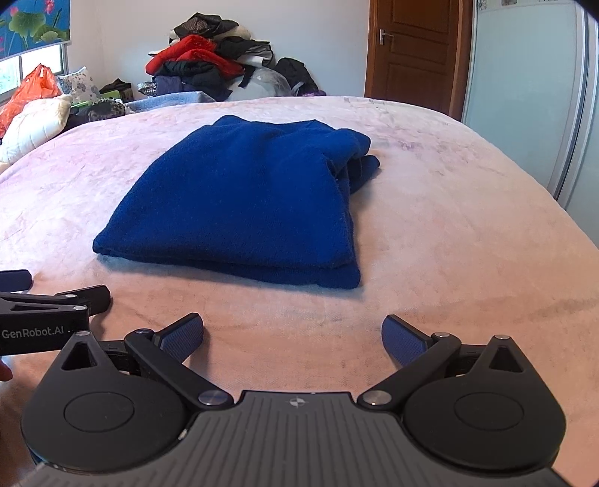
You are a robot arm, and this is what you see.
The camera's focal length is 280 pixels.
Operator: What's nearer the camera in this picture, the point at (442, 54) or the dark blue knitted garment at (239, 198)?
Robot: The dark blue knitted garment at (239, 198)
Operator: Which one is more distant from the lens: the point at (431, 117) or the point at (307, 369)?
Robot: The point at (431, 117)
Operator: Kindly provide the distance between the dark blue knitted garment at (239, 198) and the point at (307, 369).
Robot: 0.124 meters
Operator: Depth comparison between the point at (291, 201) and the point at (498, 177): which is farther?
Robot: The point at (498, 177)
